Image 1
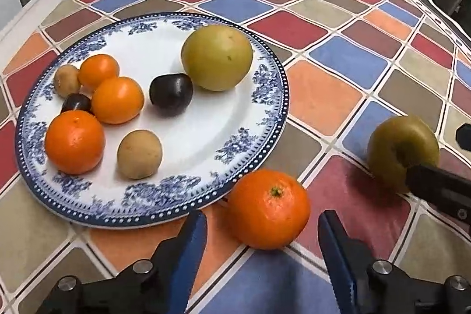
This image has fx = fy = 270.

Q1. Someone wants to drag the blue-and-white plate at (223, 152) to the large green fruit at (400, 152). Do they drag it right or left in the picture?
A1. Right

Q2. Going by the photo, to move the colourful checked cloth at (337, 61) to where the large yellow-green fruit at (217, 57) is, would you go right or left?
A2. Left

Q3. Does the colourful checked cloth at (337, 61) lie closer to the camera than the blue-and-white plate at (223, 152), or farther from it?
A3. Farther

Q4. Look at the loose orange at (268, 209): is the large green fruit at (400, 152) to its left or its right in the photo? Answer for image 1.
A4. Right

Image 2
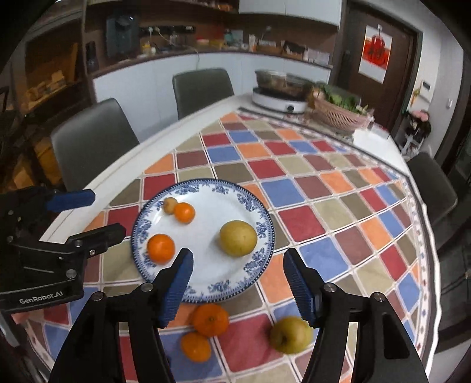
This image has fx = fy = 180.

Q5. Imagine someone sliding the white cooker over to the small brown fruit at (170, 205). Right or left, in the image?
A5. Left

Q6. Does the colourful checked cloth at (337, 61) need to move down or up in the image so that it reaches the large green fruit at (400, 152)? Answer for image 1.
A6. Down

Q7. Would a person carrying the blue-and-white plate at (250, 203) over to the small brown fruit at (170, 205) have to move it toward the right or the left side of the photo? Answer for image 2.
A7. Left

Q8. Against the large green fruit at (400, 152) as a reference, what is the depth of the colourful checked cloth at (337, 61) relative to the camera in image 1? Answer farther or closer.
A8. Farther

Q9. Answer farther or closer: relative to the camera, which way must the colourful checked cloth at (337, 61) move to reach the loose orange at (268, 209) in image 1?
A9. Closer

